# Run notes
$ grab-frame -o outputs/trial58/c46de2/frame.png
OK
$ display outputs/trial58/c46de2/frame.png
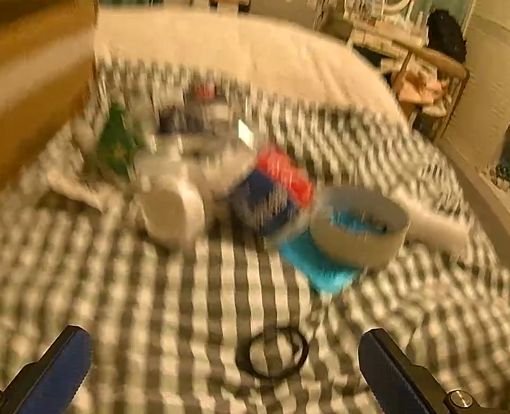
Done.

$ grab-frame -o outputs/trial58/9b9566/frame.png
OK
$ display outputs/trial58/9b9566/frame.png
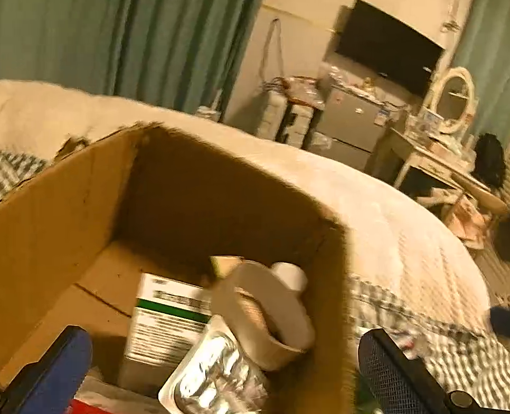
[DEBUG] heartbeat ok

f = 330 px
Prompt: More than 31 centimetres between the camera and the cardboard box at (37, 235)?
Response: No.

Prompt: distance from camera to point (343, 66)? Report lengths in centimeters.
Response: 198 centimetres.

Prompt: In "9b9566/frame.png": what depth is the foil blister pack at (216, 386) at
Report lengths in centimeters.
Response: 17 centimetres.

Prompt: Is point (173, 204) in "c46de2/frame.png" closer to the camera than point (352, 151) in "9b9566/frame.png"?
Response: Yes.

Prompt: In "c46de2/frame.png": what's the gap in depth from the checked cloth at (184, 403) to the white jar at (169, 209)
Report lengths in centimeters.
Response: 7 centimetres.

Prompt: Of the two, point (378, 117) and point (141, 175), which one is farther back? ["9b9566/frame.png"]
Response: Point (378, 117).

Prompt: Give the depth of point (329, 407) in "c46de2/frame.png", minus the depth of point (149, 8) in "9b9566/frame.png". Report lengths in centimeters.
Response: -166 centimetres.

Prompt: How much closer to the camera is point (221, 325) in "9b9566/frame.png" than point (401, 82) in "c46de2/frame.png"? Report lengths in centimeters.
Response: 124 centimetres.

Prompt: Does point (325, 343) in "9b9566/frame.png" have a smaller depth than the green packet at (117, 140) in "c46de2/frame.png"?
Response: Yes.

